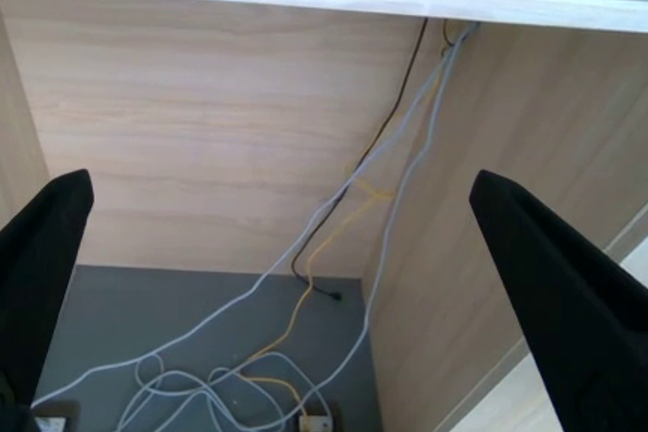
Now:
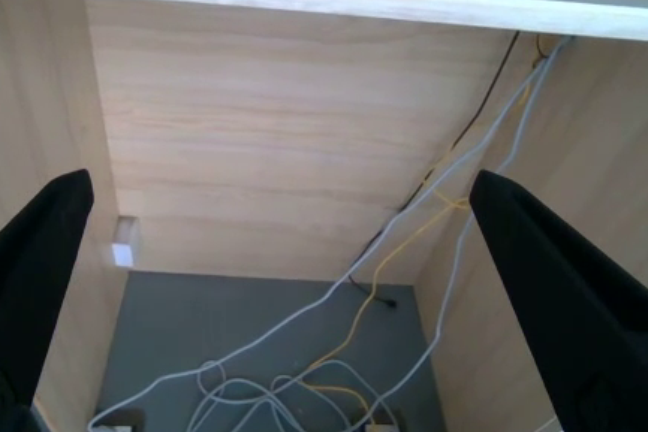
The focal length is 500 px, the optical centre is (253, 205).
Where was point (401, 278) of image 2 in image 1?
[345, 271]
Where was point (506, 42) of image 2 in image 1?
[416, 30]
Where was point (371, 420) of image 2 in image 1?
[303, 411]
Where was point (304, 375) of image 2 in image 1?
[242, 367]
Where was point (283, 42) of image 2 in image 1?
[196, 33]
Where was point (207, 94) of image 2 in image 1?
[128, 86]
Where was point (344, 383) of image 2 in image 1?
[280, 374]
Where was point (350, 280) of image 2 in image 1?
[294, 273]
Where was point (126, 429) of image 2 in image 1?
[59, 421]
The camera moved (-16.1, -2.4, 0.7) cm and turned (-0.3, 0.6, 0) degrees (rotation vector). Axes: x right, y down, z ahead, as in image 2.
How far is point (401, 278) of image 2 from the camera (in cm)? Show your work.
In image 1: (345, 271)
Lens distortion: small
With the camera's turn undone = (345, 271) rotated by (0.3, -0.6, 0) degrees = (340, 268)
Disparity in x = 340 - 401 = -61 px
Pixels from centre = 340 - 253 = 87 px
Depth = (focal length * move right - pixels from centre * move ahead) / disparity = (500 * (-16.1) - 87 * 0.7) / (-61) = (-8050 - 60.9) / (-61) = -8110.9 / (-61) = 133.0 cm
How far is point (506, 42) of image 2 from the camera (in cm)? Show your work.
In image 1: (416, 30)
Lens distortion: small
With the camera's turn undone = (416, 30) rotated by (0.3, -0.6, 0) degrees = (411, 28)
Disparity in x = 411 - 506 = -95 px
Pixels from centre = 411 - 253 = 158 px
Depth = (focal length * move right - pixels from centre * move ahead) / disparity = (500 * (-16.1) - 158 * 0.7) / (-95) = (-8050 - 110.6) / (-95) = -8160.6 / (-95) = 85.9 cm
